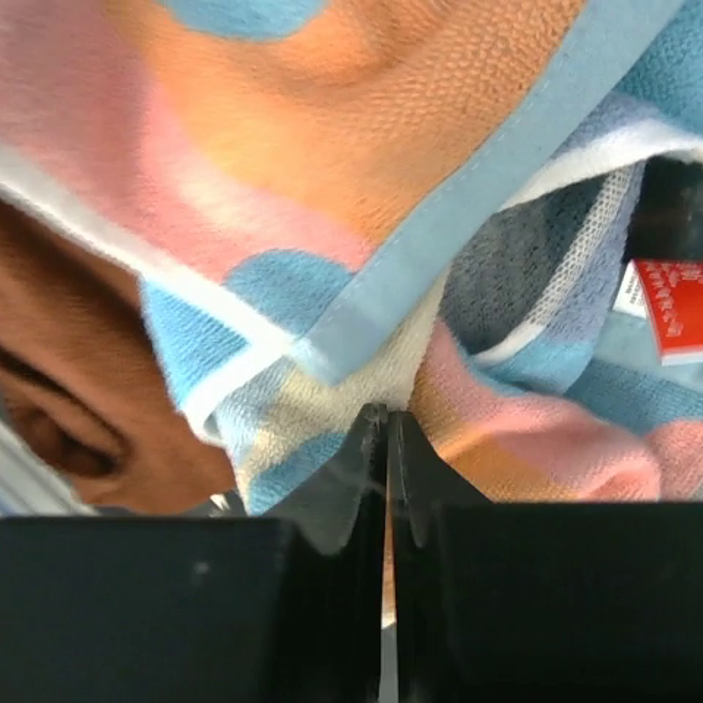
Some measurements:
What's the horizontal offset of the cloth located at (32, 308) from the tool tip in this view (cm)? Format: JSON Use signs: + is right.
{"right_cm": -9.8}
If the end effector travels 1 cm straight along where it's pointed, does it stop short of the cloth located at (32, 308)? Format: JSON
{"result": true}
